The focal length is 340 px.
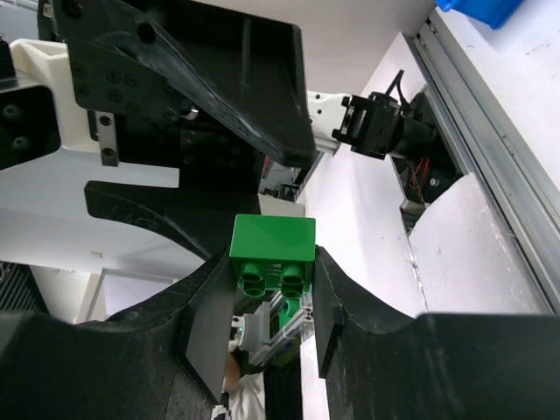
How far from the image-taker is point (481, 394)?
2.9cm

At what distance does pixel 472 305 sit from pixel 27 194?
90.81 inches

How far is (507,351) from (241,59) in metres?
0.135

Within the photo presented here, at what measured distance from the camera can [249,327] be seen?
40.11 inches

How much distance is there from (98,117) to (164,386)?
0.533ft

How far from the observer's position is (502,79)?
0.429 m

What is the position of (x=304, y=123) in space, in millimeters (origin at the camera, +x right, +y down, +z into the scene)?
(5, -28, 115)

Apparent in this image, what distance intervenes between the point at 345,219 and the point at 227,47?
63.9 cm

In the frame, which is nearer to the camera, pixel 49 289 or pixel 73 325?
pixel 73 325

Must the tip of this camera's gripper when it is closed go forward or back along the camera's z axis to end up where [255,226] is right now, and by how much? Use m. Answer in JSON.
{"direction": "back", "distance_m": 0.018}

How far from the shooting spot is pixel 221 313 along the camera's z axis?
0.107 metres

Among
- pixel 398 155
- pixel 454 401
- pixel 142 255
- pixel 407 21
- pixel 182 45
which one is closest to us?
pixel 454 401

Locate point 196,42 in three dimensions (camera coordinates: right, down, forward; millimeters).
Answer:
(-39, -71, 146)

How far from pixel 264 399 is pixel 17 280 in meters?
2.421

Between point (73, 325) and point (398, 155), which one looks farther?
point (398, 155)

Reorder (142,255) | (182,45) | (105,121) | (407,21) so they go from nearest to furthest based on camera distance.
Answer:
(182,45) → (105,121) → (407,21) → (142,255)

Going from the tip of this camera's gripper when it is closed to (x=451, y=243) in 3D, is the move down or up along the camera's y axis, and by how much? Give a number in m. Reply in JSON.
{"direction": "down", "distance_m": 0.028}

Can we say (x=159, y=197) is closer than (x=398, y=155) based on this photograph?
Yes

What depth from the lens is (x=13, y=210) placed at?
2.002 m

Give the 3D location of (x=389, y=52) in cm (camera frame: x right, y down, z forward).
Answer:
(21.4, -32.4, 71.5)

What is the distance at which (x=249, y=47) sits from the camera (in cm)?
14.3

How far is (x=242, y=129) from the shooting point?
115mm

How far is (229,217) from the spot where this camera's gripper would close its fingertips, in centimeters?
4.7

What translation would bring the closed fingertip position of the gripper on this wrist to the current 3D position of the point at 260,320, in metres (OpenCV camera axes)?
(-0.077, 0.323, 0.890)

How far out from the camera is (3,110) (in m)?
0.164

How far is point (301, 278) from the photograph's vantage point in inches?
5.01
